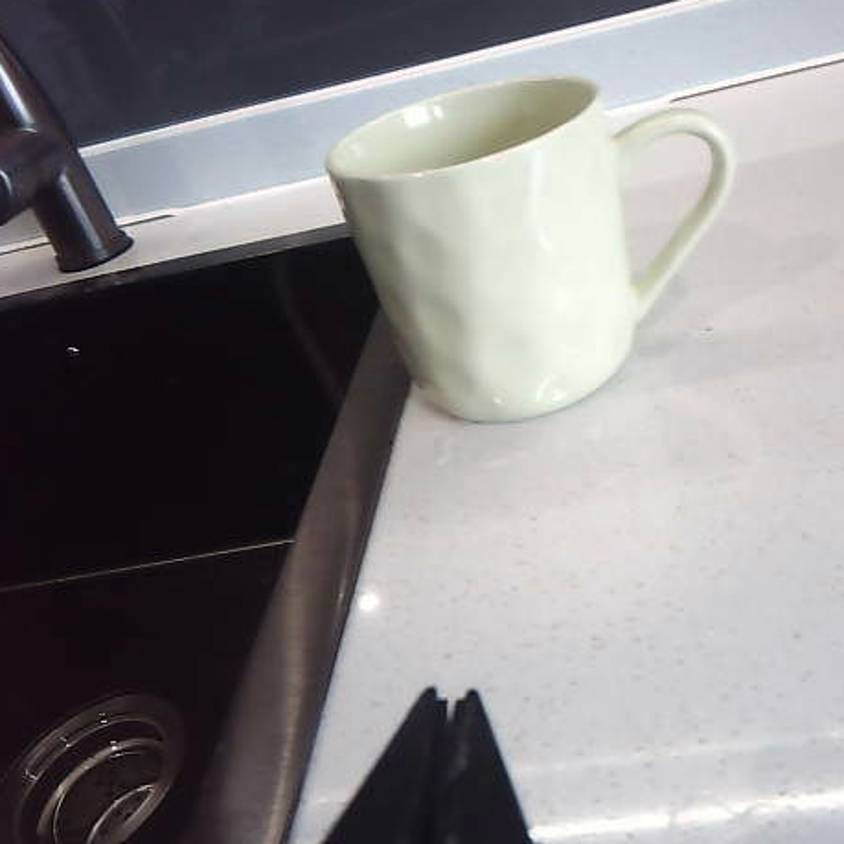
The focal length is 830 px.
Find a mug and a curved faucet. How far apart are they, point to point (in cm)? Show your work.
Mug: pixel (479, 192), depth ≈ 23.5 cm
Curved faucet: pixel (4, 153), depth ≈ 47.2 cm
Offset in the image plane ≈ 29.3 cm
Depth offset = 47.2 - 23.5 = 23.7 cm
Straight-line distance = √(offset in the image plane² + depth offset²) = √(29.3² + 23.7²) = 37.7 cm
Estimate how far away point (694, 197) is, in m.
0.41
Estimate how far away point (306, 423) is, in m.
0.52
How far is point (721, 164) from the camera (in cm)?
27.1
